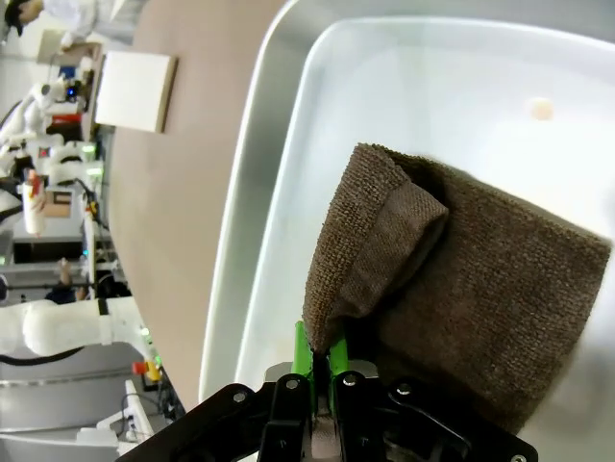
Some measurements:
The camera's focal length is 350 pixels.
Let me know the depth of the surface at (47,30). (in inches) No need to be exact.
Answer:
Estimated at 138 inches.
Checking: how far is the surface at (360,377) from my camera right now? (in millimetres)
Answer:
Roughly 101 millimetres.
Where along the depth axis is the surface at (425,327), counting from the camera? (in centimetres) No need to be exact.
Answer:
Depth: 12 centimetres.
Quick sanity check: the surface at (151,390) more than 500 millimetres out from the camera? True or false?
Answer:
true
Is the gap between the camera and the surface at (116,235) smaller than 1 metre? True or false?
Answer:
true
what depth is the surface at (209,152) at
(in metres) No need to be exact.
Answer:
Roughly 0.32 metres.
